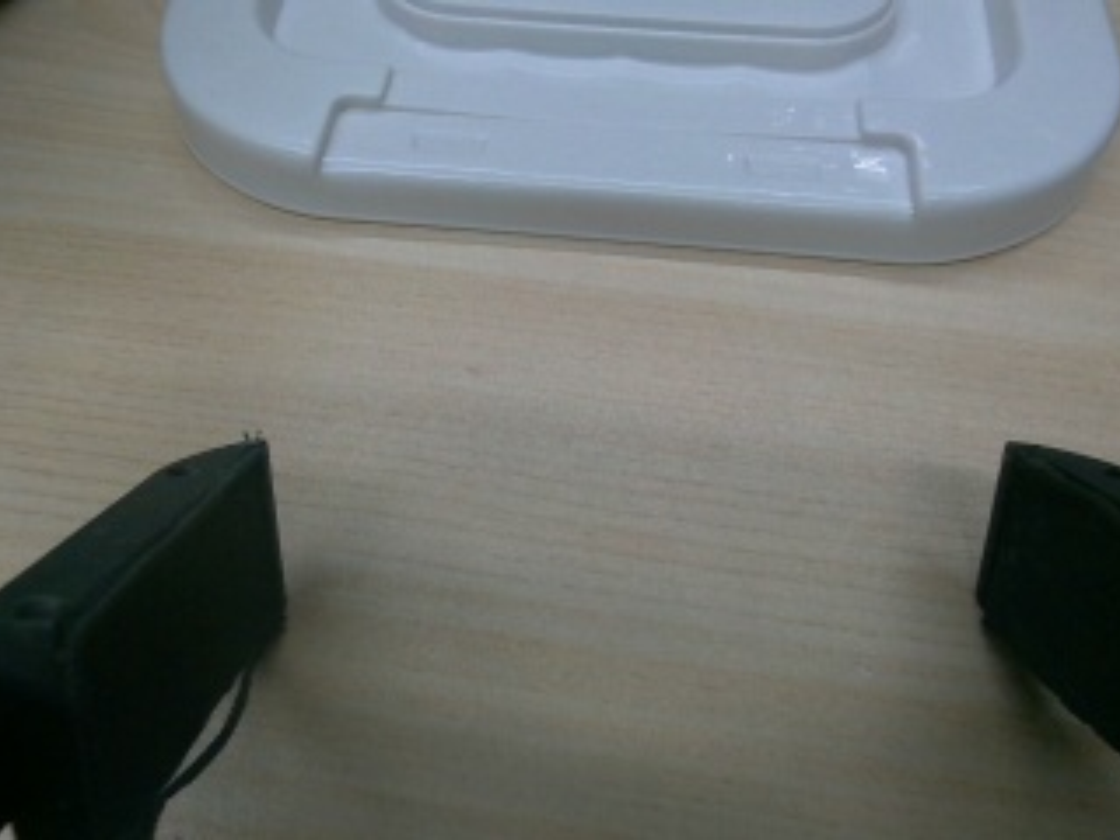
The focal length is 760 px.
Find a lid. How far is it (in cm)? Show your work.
Position in the image: (642, 106)
Endpoints: (187, 131), (1111, 131)
Apparent size = 1111 − 187 = 924 px
Real size ≈ 15.2 cm
Depth = focal length × real size / apparent size = 760 × 15.2 / 924 = 12.5 cm
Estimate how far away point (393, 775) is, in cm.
9.0
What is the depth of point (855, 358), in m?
0.12
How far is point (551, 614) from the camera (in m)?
0.10
